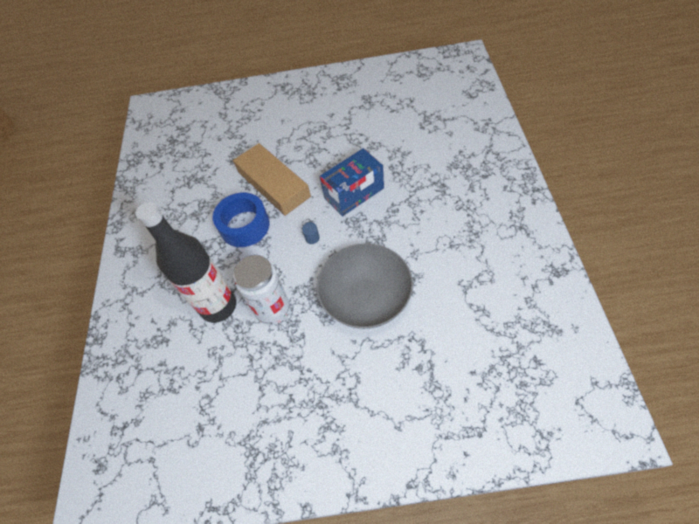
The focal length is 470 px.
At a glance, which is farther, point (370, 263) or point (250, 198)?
point (250, 198)

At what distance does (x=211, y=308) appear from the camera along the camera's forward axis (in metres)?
0.85

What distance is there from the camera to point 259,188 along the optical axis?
102.5 cm

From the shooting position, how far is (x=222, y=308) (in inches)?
34.17

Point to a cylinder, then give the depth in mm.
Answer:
(310, 233), 938 mm

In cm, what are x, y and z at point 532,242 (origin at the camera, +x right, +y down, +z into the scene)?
(35.8, -3.8, 92.4)

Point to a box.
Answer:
(352, 182)

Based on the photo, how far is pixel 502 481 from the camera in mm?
714

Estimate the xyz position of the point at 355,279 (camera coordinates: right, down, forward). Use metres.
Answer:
(0.011, 0.035, 0.912)

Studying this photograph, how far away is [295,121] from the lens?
3.816 ft

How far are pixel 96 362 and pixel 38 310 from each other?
1.37 meters

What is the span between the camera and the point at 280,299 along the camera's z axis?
83.4 cm

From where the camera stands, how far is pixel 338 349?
0.85 metres

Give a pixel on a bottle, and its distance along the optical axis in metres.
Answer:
(189, 267), 0.739 metres

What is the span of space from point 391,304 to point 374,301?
1.27 inches

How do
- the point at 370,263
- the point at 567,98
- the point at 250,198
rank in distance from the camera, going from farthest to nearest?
1. the point at 567,98
2. the point at 250,198
3. the point at 370,263

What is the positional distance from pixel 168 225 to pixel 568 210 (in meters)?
1.76

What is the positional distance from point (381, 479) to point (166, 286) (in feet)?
1.81

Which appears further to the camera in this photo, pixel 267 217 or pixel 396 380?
pixel 267 217

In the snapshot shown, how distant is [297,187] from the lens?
99.8 centimetres
